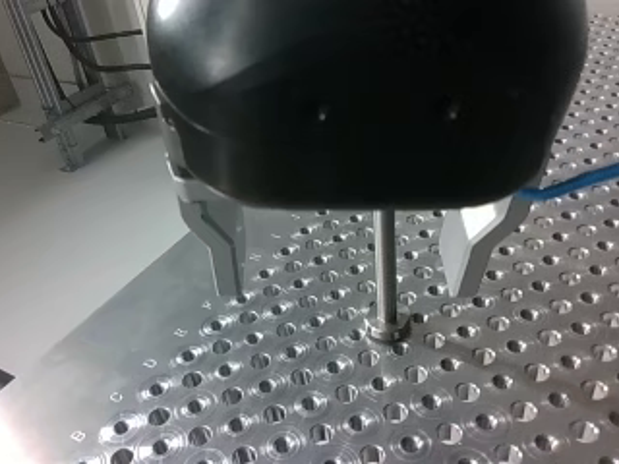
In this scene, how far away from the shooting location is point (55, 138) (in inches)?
72.62

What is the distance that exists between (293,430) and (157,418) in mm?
53

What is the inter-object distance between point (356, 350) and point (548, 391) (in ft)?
0.240

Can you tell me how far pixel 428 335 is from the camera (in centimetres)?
24.6

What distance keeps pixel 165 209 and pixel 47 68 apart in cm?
59.2

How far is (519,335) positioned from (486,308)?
0.064 feet

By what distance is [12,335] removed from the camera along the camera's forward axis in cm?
131.4

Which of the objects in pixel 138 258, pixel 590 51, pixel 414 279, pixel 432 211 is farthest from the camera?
pixel 138 258

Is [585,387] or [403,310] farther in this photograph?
[403,310]

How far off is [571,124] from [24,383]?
1.141ft

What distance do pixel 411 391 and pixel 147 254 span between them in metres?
1.361

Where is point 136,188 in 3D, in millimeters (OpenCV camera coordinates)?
(-527, -132, 1788)

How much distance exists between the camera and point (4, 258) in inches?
61.56

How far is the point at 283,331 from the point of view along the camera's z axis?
25.6 cm

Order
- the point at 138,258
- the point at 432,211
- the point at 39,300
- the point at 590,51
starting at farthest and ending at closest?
the point at 138,258 > the point at 39,300 > the point at 590,51 > the point at 432,211

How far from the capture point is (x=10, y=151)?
6.937 feet

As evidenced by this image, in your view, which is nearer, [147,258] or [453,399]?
[453,399]

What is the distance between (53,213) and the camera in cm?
172.3

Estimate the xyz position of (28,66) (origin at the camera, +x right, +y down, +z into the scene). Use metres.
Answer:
(-0.842, -0.494, 1.769)

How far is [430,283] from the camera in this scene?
27.2 cm

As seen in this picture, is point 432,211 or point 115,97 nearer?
point 432,211

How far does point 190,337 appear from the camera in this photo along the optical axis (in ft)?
0.848

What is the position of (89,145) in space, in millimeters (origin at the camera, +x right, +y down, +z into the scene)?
(-772, -303, 2072)
